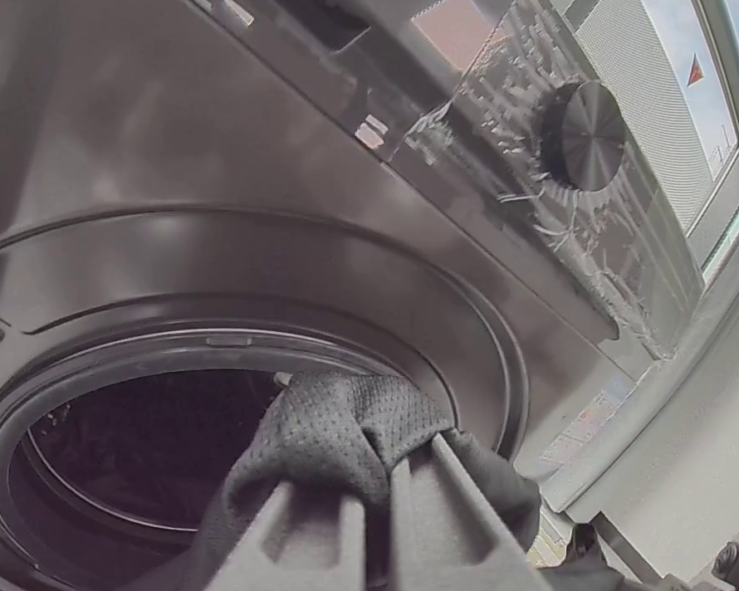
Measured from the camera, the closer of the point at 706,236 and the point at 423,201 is the point at 423,201.
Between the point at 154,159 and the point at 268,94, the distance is 5.1 centimetres.
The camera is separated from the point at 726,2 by 108.4 centimetres.
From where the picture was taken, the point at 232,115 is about 14.8 centimetres away.
